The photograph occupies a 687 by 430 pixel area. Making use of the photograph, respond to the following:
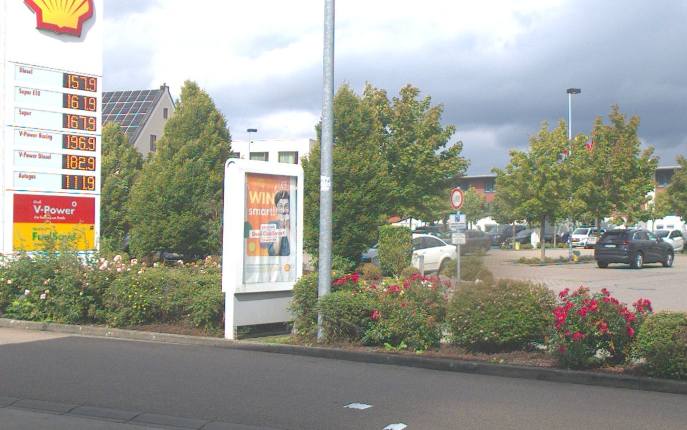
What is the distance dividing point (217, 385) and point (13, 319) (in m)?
7.66

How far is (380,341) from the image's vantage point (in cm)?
1191

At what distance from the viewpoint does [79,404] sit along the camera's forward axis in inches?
316

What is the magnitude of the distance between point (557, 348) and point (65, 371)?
5.71m

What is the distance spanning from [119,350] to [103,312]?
2841 millimetres

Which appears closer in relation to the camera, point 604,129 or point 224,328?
point 224,328

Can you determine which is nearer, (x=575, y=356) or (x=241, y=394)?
(x=241, y=394)

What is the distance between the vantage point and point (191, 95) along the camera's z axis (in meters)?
34.4

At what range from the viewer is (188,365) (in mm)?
10403

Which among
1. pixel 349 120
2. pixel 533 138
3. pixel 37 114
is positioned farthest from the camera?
pixel 533 138

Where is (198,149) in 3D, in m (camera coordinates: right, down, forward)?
(-5.63, -2.42, 32.76)

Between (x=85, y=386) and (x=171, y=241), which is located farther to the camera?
(x=171, y=241)

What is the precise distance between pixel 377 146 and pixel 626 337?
70.1ft

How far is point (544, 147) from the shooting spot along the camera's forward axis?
37872mm

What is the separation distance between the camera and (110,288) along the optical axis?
1470 centimetres

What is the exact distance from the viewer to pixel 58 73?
1766cm

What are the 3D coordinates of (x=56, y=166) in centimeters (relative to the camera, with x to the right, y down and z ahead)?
(-594, -95, 1764)

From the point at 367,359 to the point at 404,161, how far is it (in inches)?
756

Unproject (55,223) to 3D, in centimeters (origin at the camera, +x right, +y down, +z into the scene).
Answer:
(-596, 18, 1760)

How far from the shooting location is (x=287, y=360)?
10.7 m

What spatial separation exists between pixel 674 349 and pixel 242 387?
4553mm

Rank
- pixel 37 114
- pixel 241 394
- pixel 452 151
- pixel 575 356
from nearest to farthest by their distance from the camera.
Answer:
pixel 241 394, pixel 575 356, pixel 37 114, pixel 452 151

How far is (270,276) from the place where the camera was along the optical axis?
13.5m
